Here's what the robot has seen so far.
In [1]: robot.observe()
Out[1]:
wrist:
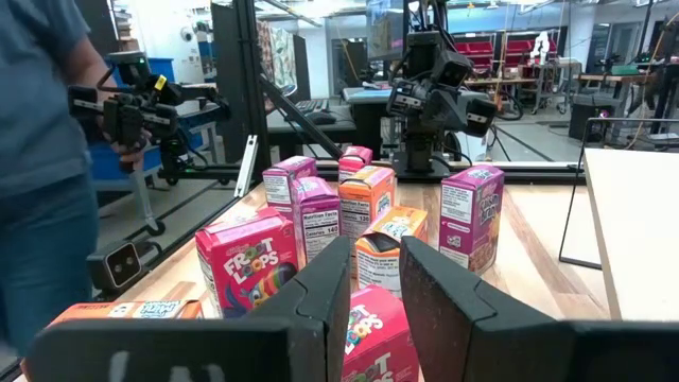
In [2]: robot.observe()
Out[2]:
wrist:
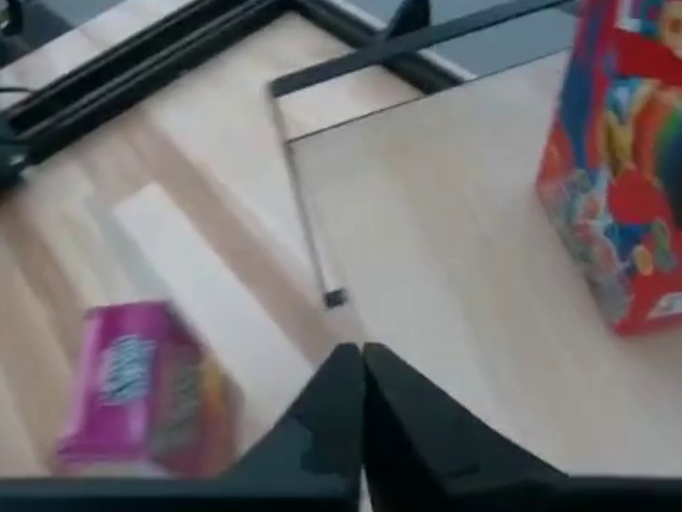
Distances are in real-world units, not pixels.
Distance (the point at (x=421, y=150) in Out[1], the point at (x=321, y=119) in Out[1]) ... 0.47 meters.
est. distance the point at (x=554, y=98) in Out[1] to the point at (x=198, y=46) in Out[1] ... 4.31 meters.
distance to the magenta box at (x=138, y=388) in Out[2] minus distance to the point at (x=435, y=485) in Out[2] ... 0.17 meters.
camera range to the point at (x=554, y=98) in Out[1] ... 4.47 meters.
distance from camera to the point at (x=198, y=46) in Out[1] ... 2.83 meters.
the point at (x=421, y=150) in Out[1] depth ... 0.73 meters.
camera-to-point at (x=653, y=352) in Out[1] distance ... 0.03 meters.
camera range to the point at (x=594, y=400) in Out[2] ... 0.17 meters.
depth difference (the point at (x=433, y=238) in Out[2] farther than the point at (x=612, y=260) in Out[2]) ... 0.04 meters.
